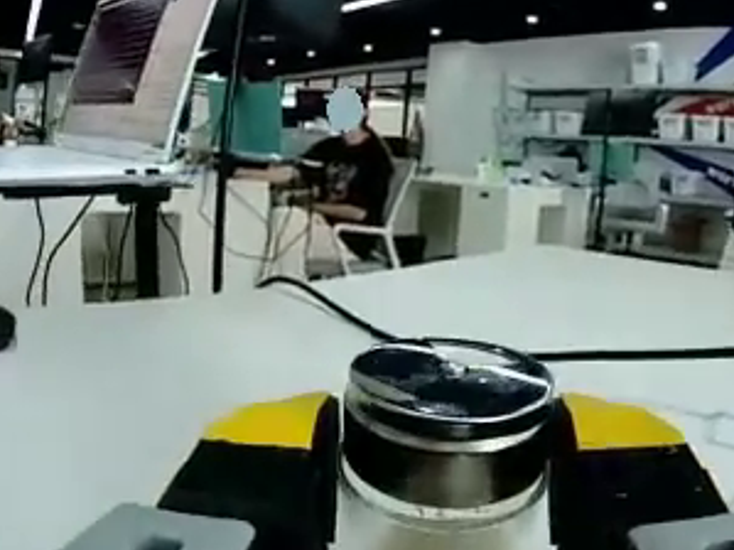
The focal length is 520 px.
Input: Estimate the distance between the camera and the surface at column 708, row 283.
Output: 63.8 cm
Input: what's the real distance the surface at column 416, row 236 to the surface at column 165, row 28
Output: 325.8 cm
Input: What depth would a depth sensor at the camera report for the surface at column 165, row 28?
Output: 52.7 cm
